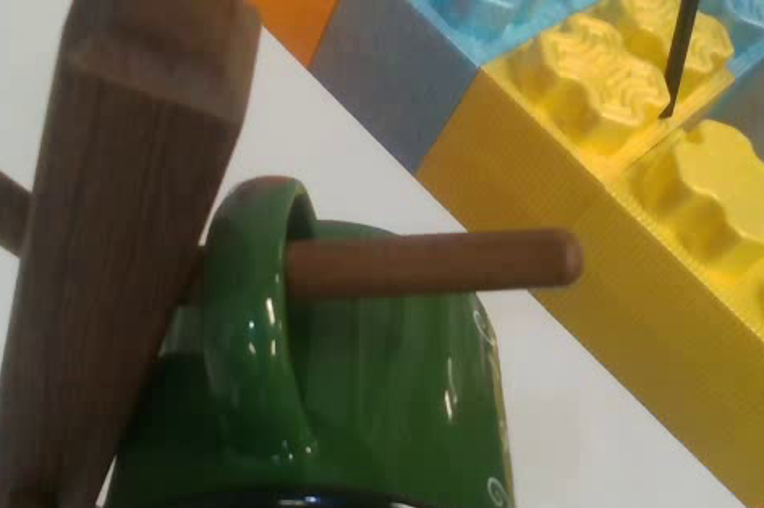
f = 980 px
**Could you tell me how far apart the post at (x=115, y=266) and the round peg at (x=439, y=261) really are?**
47 mm

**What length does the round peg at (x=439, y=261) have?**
44 mm

